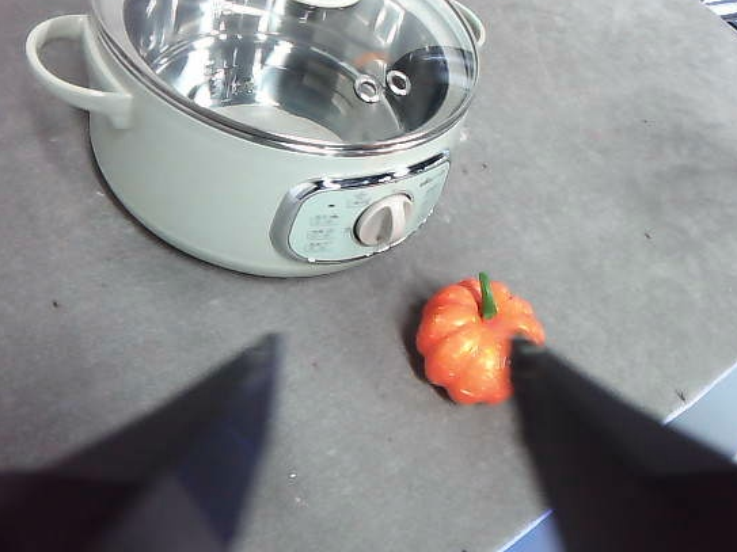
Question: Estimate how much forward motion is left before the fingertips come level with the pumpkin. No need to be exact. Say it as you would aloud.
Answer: nine inches

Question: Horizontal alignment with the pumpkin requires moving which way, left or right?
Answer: right

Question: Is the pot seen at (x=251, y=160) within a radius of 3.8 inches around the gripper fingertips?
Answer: no

